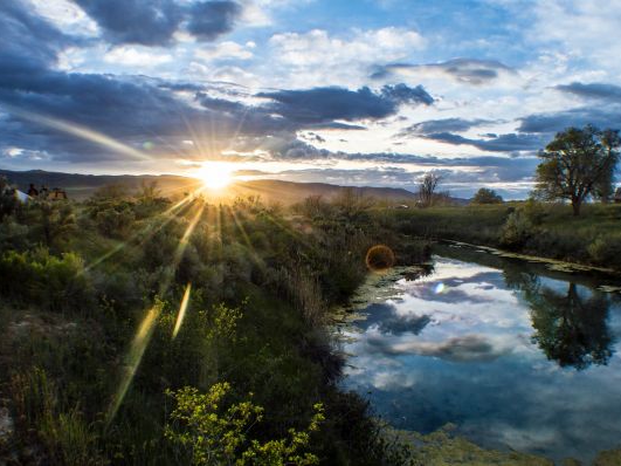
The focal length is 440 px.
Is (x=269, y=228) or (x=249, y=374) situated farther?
(x=269, y=228)

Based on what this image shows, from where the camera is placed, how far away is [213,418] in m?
4.16

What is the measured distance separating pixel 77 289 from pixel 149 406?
9.70ft

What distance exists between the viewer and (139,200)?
67.3 feet

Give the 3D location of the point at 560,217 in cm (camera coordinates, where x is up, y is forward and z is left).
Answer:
(157, 4264, -2497)

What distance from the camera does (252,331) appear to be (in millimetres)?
9580

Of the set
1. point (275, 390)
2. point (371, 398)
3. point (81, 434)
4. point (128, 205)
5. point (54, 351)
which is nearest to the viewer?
point (81, 434)

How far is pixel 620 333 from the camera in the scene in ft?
48.9

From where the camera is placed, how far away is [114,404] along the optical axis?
5.13 meters

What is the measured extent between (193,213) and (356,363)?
11.3m

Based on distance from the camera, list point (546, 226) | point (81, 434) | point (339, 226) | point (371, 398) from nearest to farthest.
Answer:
point (81, 434)
point (371, 398)
point (339, 226)
point (546, 226)

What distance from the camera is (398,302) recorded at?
60.3ft

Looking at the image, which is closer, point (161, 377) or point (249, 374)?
point (161, 377)

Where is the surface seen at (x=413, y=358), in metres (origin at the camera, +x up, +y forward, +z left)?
(-3.57, 12.28, -2.93)

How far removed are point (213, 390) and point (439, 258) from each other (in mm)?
29489

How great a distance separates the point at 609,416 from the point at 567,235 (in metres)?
25.6

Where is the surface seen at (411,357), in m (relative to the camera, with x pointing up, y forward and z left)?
(-3.56, 12.35, -2.88)

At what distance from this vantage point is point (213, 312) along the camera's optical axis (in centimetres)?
970

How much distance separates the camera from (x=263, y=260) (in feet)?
50.7

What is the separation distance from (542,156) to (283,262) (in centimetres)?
3574

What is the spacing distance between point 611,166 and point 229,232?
37727 millimetres

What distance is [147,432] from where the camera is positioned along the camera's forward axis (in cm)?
503

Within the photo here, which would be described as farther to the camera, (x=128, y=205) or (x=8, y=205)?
(x=128, y=205)
